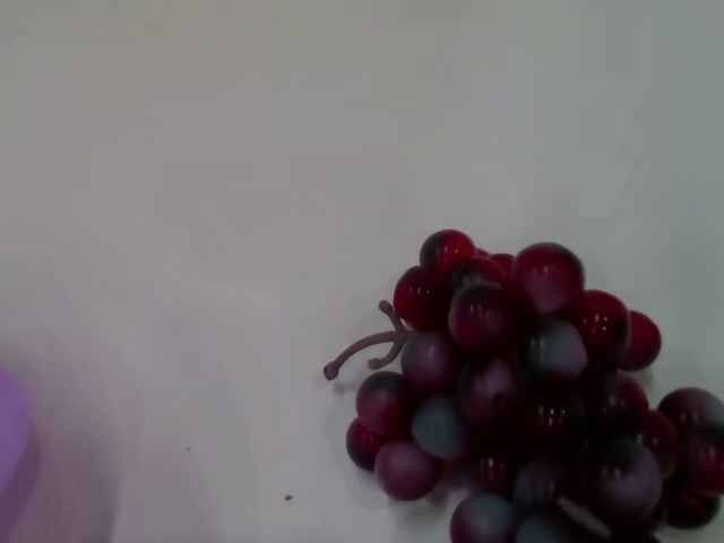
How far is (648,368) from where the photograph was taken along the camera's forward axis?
22.1 centimetres

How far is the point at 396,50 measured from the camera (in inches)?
12.76

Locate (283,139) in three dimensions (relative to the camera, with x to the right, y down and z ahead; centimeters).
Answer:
(-3.8, -5.8, 30.0)

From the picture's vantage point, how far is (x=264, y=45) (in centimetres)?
34.0

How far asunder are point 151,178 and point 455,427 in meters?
0.184

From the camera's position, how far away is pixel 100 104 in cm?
32.8

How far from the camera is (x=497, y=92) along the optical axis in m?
0.298

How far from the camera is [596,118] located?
28.1 centimetres

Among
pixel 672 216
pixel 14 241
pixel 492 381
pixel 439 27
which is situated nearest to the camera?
pixel 492 381

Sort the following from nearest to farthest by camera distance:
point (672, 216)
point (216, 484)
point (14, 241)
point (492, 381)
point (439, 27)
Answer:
point (492, 381)
point (216, 484)
point (672, 216)
point (14, 241)
point (439, 27)

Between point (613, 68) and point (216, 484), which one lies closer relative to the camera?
point (216, 484)

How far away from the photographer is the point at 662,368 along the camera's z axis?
8.70 inches

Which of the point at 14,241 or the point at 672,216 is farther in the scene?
the point at 14,241

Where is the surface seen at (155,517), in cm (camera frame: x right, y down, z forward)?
(-6.7, 7.7, 21.7)

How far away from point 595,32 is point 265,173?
0.526 ft

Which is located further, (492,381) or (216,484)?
(216,484)

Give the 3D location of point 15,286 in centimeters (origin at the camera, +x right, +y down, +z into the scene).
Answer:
(-14.1, 0.5, 27.6)

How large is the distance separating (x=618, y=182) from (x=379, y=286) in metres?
0.099

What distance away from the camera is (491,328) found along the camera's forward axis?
17.6 cm

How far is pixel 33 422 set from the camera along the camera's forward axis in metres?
0.241

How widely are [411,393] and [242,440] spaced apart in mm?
65

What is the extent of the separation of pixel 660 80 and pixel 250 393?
208 mm

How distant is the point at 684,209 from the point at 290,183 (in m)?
0.152
